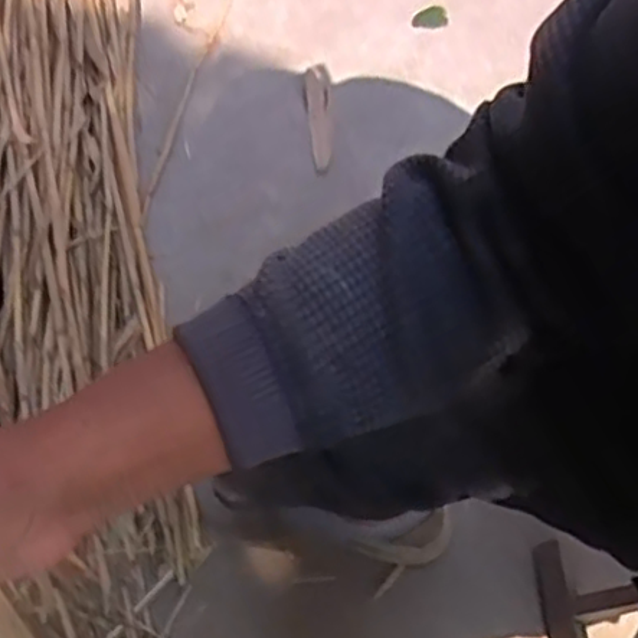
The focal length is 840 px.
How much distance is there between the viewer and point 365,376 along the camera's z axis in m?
0.36

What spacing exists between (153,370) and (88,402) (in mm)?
31

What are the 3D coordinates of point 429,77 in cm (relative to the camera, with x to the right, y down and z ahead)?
(15.3, -34.2, 131.7)

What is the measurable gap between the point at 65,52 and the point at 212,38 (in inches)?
10.19

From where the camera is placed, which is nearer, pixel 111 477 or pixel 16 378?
pixel 111 477

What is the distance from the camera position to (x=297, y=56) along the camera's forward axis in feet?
4.28

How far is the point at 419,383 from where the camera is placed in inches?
14.88

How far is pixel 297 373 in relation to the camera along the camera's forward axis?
35.6cm

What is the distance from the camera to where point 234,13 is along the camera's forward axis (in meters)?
1.34

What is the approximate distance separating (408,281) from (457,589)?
574 mm

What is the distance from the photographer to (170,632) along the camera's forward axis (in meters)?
0.79

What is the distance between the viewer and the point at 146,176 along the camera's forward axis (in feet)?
3.79

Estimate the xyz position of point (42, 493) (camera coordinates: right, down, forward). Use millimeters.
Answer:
(-109, 68, 312)

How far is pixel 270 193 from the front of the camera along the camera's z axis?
3.880 feet

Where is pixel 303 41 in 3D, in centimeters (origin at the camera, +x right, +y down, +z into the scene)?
(-3.2, -40.4, 132.9)

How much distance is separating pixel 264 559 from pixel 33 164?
1.693 feet

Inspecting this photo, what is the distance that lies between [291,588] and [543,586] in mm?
255

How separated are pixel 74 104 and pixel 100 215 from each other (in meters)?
0.17

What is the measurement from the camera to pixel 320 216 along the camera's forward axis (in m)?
1.19
